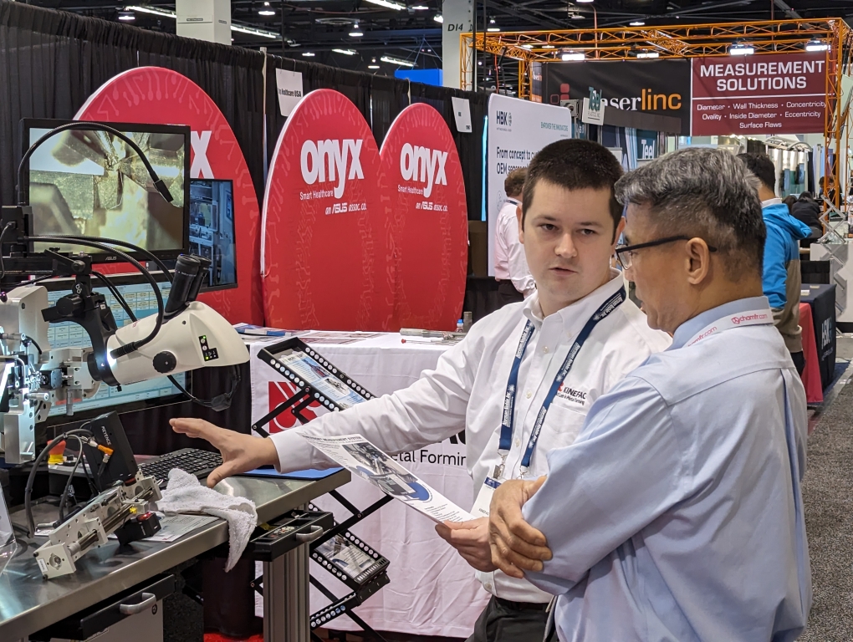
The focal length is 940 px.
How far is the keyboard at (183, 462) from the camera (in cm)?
228.3
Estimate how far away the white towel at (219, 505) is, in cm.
197.9
